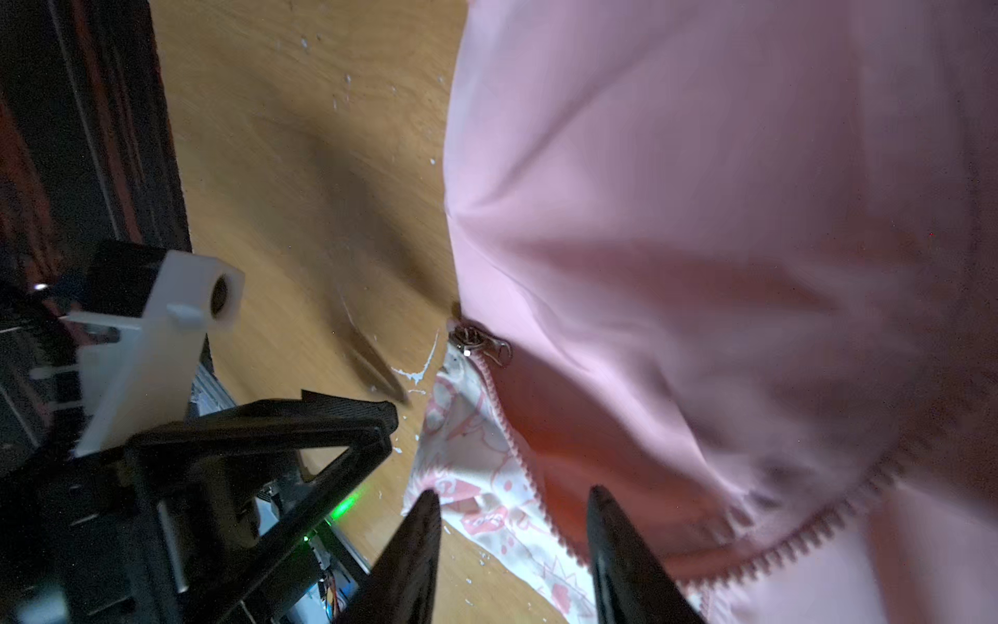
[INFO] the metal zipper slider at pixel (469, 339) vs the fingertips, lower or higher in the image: higher
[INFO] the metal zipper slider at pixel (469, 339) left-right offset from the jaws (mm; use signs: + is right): -16
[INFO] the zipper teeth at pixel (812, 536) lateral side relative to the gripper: right
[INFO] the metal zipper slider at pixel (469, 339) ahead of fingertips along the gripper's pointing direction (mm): 82
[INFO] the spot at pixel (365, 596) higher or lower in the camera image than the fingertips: lower
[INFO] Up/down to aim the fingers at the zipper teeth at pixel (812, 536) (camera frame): down
